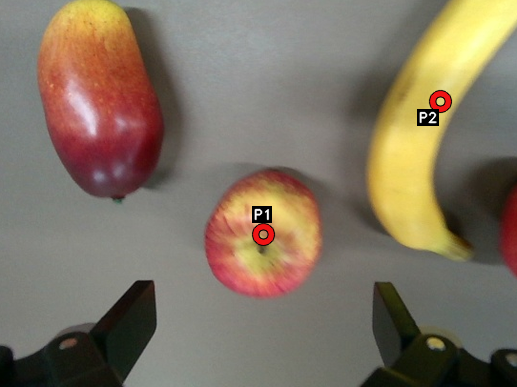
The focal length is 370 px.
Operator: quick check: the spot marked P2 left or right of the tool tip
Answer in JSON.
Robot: {"estimate": "right"}
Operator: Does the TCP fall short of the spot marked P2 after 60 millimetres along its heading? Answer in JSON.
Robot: {"estimate": false}
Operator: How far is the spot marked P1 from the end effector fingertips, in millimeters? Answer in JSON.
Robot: {"estimate_mm": 48}
